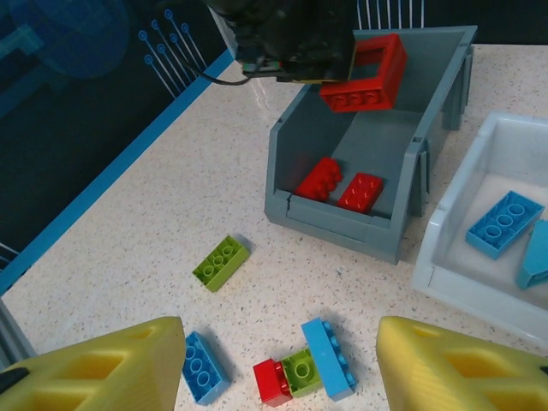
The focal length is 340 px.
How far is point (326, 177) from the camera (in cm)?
40.4
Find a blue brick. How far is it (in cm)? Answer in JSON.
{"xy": [199, 366], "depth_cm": 33.4}
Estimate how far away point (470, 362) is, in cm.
7.1
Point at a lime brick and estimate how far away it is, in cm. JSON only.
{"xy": [221, 262], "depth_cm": 40.4}
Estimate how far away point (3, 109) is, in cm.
51.8
